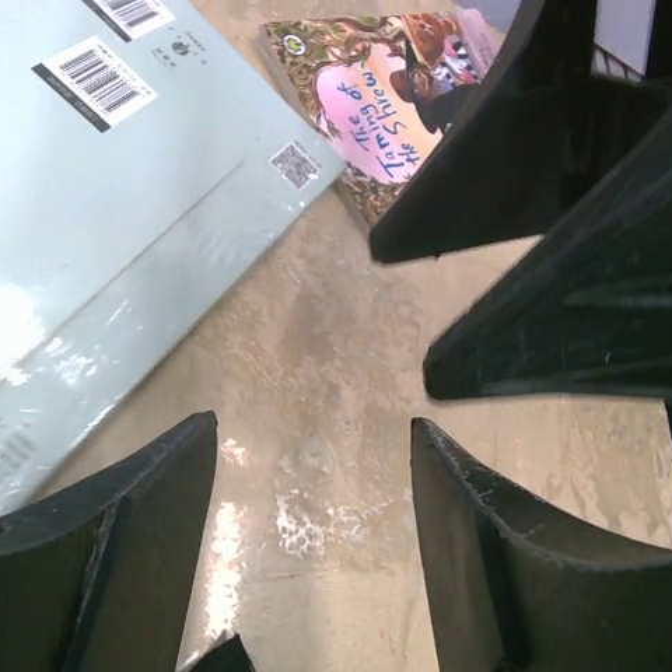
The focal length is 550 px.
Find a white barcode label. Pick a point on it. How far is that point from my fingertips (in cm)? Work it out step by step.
Where the fingertips would meet: pixel (312, 430), depth ≈ 14.8 cm
White barcode label: pixel (88, 76), depth ≈ 20.9 cm
Ahead = object depth − fingertip depth = 20.9 − 14.8 = 6.1 cm
Right of the fingertips ≈ -9.0 cm
Down from the fingertips ≈ -12.7 cm
Distance = √(ahead² + right² + down²) = √(6.1² + (-9.0)² + (-12.7)²) = 16.7 cm
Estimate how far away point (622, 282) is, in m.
0.110
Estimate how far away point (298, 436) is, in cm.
22.8
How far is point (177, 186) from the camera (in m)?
0.215
